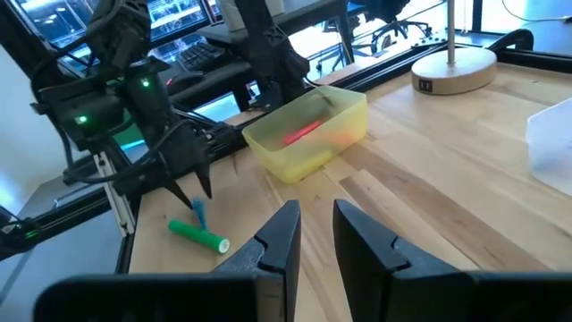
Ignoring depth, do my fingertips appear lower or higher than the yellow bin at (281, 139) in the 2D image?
lower
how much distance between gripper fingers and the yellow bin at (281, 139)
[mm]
about 435 mm
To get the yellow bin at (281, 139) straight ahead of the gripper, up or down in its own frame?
down
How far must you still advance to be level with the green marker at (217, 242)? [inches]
about 8.4 in
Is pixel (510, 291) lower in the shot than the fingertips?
yes
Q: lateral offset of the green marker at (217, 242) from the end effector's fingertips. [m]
left: 0.107 m
